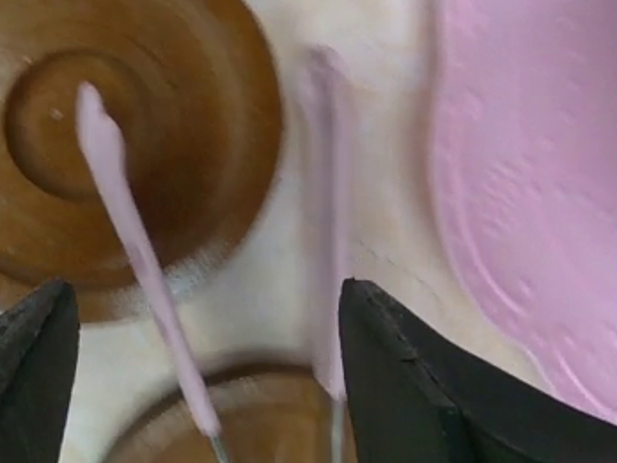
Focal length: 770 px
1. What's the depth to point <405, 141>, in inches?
9.4in
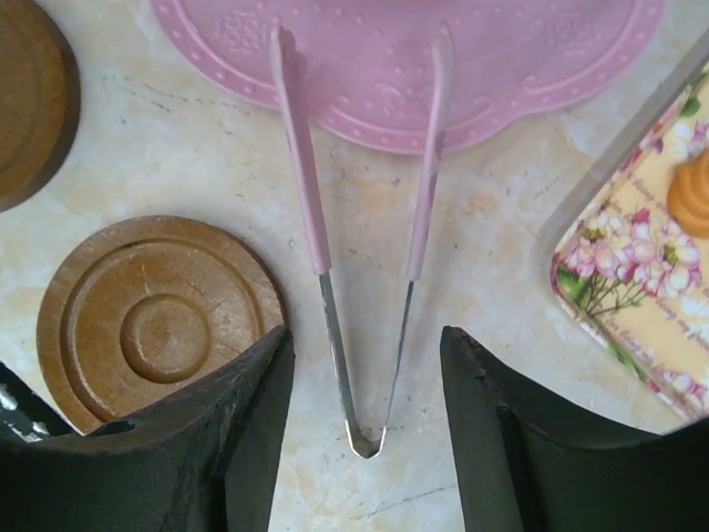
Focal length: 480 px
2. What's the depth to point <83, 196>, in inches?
8.9in
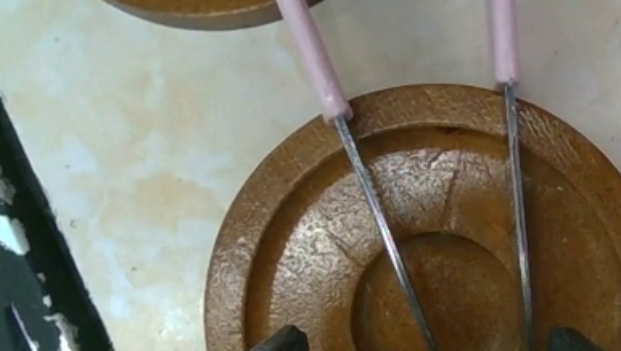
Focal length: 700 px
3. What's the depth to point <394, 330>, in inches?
6.5in
